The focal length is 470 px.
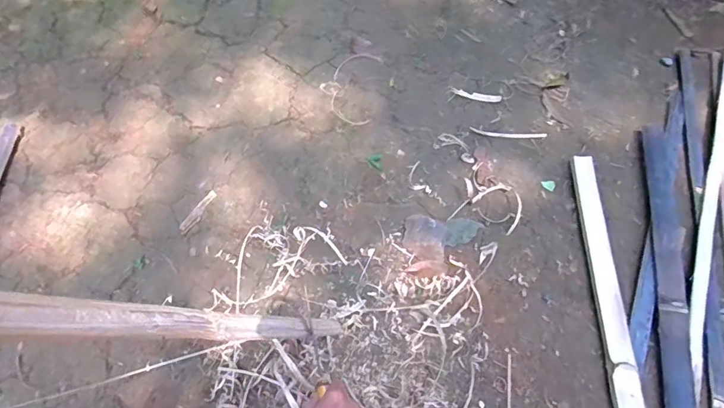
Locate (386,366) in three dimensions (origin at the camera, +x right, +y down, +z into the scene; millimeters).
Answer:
(38, 254, 741)

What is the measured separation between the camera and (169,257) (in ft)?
2.72

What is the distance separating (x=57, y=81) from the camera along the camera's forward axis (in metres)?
1.03

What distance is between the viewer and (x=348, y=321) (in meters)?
0.76

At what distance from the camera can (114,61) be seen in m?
1.06

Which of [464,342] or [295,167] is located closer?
[464,342]

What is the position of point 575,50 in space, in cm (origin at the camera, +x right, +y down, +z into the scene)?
(53.6, -38.4, 118.7)

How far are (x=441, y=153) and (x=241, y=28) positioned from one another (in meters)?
0.57

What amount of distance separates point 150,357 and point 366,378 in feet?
1.11

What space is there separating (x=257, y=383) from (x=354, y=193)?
385 mm

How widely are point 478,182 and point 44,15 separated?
1.06 m

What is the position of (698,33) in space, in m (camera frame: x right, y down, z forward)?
(0.876, -0.445, 1.232)

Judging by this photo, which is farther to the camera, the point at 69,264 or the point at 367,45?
the point at 367,45

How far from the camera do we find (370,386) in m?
0.72

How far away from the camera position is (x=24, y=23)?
1.10m

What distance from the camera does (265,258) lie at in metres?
0.82

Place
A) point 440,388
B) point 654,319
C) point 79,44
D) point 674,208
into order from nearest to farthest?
1. point 440,388
2. point 654,319
3. point 674,208
4. point 79,44

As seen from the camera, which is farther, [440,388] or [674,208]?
[674,208]

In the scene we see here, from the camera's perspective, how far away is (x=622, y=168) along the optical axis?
986mm

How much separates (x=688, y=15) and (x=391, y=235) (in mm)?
1056

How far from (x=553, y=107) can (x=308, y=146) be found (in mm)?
555

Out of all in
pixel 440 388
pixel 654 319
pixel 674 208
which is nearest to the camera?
pixel 440 388

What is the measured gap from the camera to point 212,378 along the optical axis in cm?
71.6
